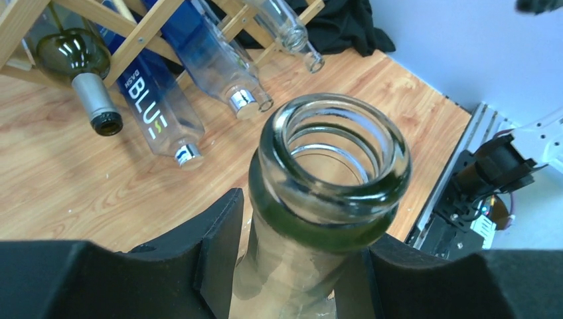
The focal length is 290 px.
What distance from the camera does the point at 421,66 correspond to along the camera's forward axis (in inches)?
31.30

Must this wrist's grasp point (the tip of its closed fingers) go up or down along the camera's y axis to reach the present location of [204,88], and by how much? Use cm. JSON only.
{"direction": "up", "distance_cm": 11.0}

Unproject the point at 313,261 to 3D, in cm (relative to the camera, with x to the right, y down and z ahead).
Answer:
(0.8, 3.1, 9.0)

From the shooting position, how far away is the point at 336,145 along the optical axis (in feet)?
0.33

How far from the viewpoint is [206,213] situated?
0.11m

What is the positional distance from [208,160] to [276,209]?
41.4 centimetres

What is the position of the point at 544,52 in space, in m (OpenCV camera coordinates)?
(0.564, -0.240, 0.621)

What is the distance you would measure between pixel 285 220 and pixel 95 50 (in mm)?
358

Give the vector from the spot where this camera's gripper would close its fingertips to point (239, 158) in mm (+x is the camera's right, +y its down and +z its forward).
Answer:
(-79, -25, 338)

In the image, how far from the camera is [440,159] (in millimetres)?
606

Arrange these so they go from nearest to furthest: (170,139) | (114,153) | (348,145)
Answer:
(348,145), (170,139), (114,153)

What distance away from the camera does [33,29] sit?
294mm

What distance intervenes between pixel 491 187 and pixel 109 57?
0.62 m

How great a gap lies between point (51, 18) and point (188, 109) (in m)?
0.17

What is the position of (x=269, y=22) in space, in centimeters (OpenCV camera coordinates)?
(-2.2, -17.5, 35.8)

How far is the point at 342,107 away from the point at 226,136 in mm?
429

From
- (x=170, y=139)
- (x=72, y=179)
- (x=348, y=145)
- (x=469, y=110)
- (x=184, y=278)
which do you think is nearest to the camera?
(x=184, y=278)

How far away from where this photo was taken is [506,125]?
0.72 m

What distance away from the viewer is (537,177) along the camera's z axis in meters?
0.65

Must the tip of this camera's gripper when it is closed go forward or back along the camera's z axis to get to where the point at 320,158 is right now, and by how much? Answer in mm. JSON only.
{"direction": "back", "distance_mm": 44}

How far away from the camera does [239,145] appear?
0.50 metres

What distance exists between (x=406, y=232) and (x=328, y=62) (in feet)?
1.37

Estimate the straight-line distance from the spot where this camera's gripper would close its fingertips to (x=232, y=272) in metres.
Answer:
0.05

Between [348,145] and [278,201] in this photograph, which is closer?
[278,201]

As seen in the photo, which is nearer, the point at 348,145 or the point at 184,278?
the point at 184,278

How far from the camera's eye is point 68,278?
34mm

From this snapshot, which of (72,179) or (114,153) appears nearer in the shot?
(72,179)
